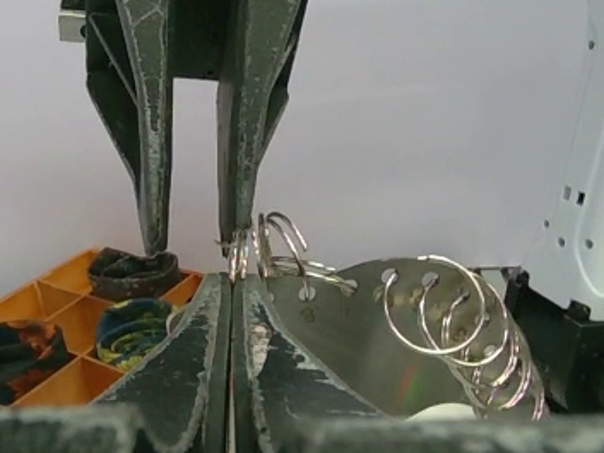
Prompt: How far from pixel (x=254, y=327) is pixel (x=367, y=23)?
a: 0.30 m
b: 0.62 m
c: 1.28 m
Response: b

Prompt: depth of pixel (x=452, y=127)
a: 0.46 m
b: 1.11 m
c: 0.72 m
d: 1.71 m
Response: c

Prompt: How far back from the lens is pixel (x=474, y=188)?
a: 1.05 m
b: 0.74 m
c: 0.37 m
d: 0.52 m
Response: b

Prompt: Find the distance between pixel (x=591, y=40) and the camera.
a: 1.37 m
b: 0.39 m
c: 0.73 m
Response: b

Prompt: From where the camera is, is pixel (x=367, y=23) the more distant one compared to pixel (x=254, y=327)?
a: Yes
b: No
Response: a

Prompt: From this vantage point, how far off is pixel (x=430, y=228)?
a: 0.08 m
b: 0.17 m
c: 0.76 m
d: 0.36 m
Response: c

Prompt: For this image, determine the depth of pixel (x=120, y=190).
a: 0.78 m
b: 1.10 m
Response: a

